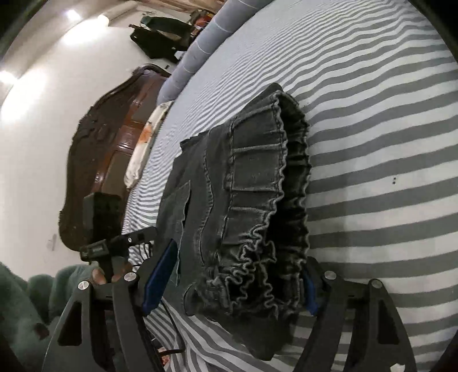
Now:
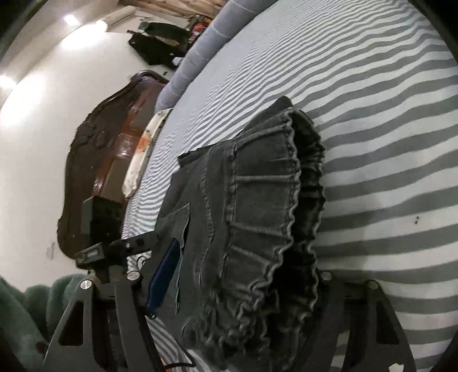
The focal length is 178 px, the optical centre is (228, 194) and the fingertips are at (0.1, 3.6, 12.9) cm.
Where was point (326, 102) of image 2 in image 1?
[312, 87]
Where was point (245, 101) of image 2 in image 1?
[243, 90]
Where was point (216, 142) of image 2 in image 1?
[216, 126]
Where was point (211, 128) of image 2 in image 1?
[211, 116]
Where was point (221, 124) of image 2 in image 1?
[220, 112]
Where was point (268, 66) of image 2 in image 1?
[264, 59]
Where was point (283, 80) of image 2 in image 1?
[277, 71]
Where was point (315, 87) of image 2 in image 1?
[304, 76]
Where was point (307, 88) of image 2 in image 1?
[297, 77]
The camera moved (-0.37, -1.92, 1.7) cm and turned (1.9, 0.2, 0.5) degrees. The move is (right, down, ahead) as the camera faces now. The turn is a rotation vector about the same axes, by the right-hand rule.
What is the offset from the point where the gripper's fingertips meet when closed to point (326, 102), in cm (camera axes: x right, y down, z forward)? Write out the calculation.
In image 1: (312, 87)
Lens distortion: noticeable, but triangulation still works here
Corrected for the turn = (312, 87) rotated by (-1.9, -0.2, -0.5) degrees = (309, 94)
Shift in x = 309 - 326 = -17 px
Pixels from centre = 309 - 228 = 81 px
Depth = (focal length · move right - pixels from centre · move ahead) / shift = (178 · (-0.37) - 81 · 1.7) / (-17) = (-65.86 - 137.7) / (-17) = -203.56 / (-17) = 12.0 cm
Right of the camera ≈ 8.4 cm
Down from the camera ≈ -7.8 cm
From the fingertips = (right, down, depth) - fingertips = (8.4, -7.8, 12.0) - (0.1, 3.6, 12.9) = (8.3, -11.4, -0.9) cm
Between the fingers? no
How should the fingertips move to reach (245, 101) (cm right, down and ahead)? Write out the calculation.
In image 1: (243, 90)
Lens distortion: too large to triangulate
Depth by eye ≈ 22.8 cm
Right of the camera ≈ 2.4 cm
Down from the camera ≈ -13.3 cm
From the fingertips = (right, down, depth) - fingertips = (2.4, -13.3, 22.8) - (0.1, 3.6, 12.9) = (2.3, -16.9, 9.9) cm
Between the fingers? no
